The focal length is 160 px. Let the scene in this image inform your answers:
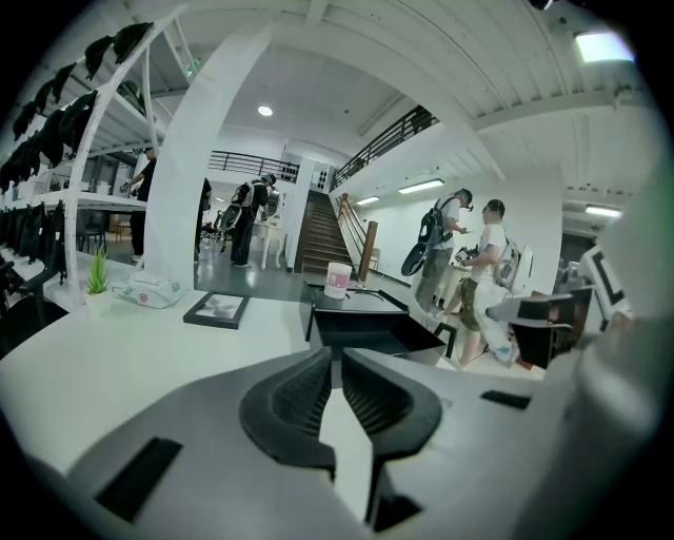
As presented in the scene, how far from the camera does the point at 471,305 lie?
3.893ft

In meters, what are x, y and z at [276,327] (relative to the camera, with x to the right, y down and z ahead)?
(-0.128, 0.123, 0.318)

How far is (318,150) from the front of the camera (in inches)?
199.19

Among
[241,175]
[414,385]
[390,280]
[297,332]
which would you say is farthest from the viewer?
[241,175]

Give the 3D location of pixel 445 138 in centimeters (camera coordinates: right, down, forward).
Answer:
(162.0, -194.5, 166.5)

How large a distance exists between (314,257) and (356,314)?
3062 millimetres

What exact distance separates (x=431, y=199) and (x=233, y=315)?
4.021 m

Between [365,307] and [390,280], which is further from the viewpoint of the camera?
[390,280]

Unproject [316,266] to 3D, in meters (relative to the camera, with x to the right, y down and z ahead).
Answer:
(-0.406, -0.080, 3.224)

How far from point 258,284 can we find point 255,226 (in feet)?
3.751

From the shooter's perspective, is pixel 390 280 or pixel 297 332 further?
pixel 390 280

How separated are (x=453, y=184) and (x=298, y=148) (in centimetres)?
514.9

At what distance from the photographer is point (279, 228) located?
2771 millimetres

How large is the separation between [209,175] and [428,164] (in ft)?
21.124

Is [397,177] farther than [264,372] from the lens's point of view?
Yes

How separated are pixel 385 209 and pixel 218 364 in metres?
4.804

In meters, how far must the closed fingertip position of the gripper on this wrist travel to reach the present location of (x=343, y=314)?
0.203

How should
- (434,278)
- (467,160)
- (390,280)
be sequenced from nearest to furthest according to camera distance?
(434,278) < (467,160) < (390,280)

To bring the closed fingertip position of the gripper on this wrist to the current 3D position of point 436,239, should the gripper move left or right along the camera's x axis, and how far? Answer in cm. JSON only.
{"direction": "right", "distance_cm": 106.4}

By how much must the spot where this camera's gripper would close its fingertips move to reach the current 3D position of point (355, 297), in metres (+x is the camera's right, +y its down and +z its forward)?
(0.041, 0.017, 0.288)

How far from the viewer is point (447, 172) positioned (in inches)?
98.75

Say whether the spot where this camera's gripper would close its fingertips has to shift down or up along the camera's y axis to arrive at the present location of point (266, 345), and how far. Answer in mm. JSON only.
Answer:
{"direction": "down", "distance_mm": 81}

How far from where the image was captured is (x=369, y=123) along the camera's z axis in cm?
430.2

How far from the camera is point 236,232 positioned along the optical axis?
237.3 cm

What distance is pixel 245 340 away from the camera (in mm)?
252

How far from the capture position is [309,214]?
8.823 ft

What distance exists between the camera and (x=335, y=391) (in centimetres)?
18.9
